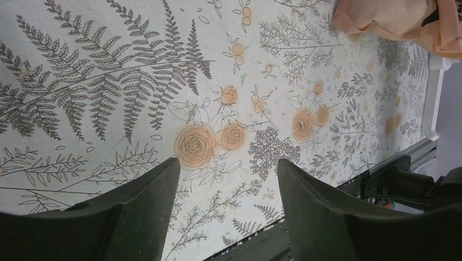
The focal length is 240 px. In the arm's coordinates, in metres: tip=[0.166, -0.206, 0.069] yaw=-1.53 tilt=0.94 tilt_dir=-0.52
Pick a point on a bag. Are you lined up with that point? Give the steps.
Bag: pixel (422, 21)
Where the gripper would land if lowered vertically: (186, 147)
Gap right in the picture ~ 0.282 m
Gap up in the picture ~ 0.139 m
Picture right, in the arm's axes = (cos(yaw), sin(yaw)) = (cos(-1.53), sin(-1.53)) = (0.041, -0.999)
Picture up, in the arm's axes = (-sin(yaw), cos(yaw)) = (0.999, 0.041)
Move = gap right * picture right + gap up * picture up = 0.282 * (0.041, -0.999) + 0.139 * (0.999, 0.041) = (0.150, -0.276) m
Target = tip + move = (0.166, -0.206) + (0.150, -0.276) = (0.316, -0.482) m
Length of the move = sqrt(0.150**2 + (-0.276)**2) = 0.314 m
Lined up (within 0.02 m)? 0.314 >= 0.02, so no
